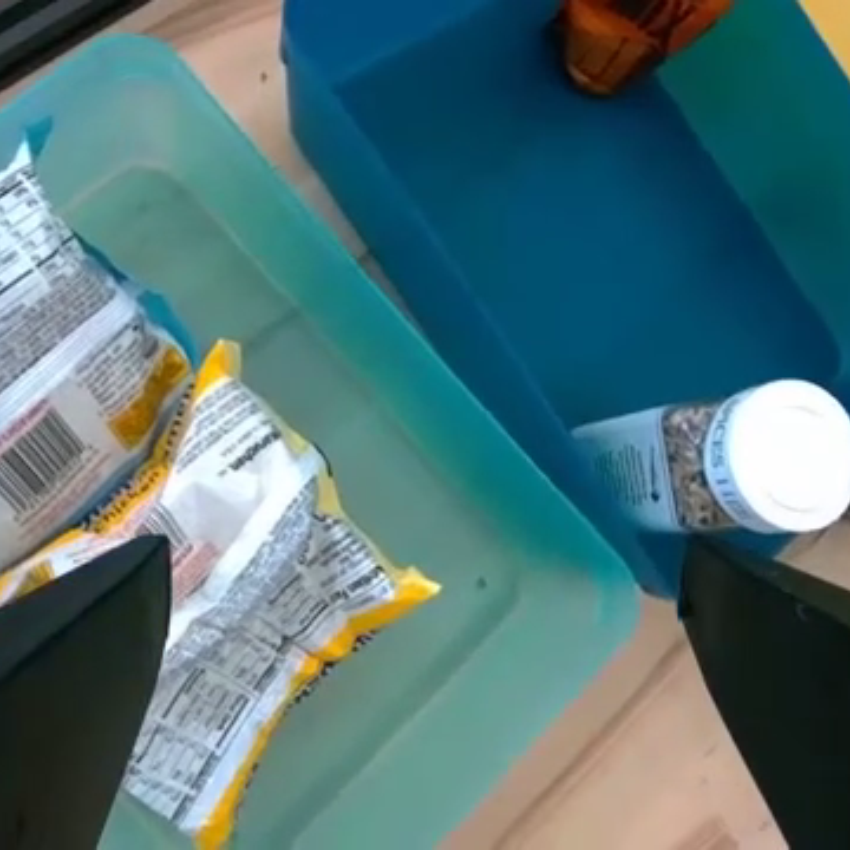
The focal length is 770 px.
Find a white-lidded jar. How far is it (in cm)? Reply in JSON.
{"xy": [742, 461], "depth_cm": 21.6}
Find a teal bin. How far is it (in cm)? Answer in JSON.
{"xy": [395, 744], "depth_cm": 29.4}
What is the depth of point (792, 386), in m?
0.221
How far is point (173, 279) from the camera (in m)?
0.296
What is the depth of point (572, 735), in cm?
30.9
